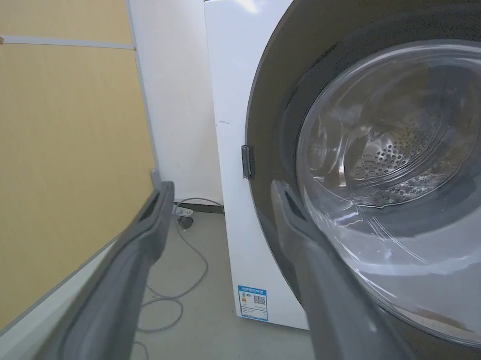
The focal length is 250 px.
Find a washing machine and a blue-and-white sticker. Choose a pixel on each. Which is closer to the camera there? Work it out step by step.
Washing machine: at (382, 95), depth ≈ 37.6 cm
Blue-and-white sticker: at (253, 299), depth ≈ 59.2 cm
Depths: 37.6 < 59.2
Closer: washing machine
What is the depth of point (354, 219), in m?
0.465
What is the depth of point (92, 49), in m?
0.821
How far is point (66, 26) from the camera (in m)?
0.730
